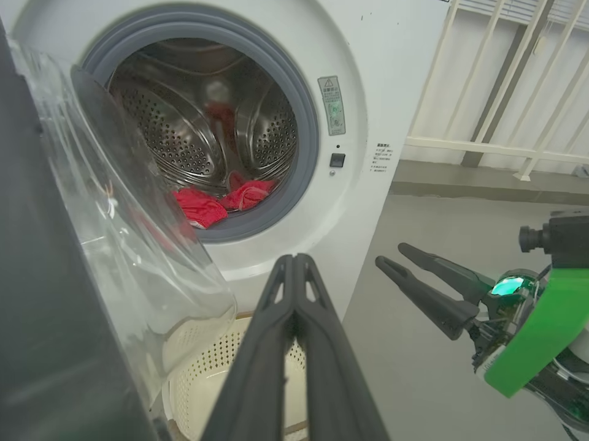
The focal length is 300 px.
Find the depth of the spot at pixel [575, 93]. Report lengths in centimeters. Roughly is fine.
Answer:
144 cm
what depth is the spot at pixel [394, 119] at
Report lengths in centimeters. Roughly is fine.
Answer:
44 cm
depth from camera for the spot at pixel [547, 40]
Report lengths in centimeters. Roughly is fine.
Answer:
135 cm
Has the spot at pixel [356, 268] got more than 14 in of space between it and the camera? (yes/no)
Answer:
yes
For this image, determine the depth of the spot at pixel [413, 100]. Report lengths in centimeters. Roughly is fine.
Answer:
42 cm
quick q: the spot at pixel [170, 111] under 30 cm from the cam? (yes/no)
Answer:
no
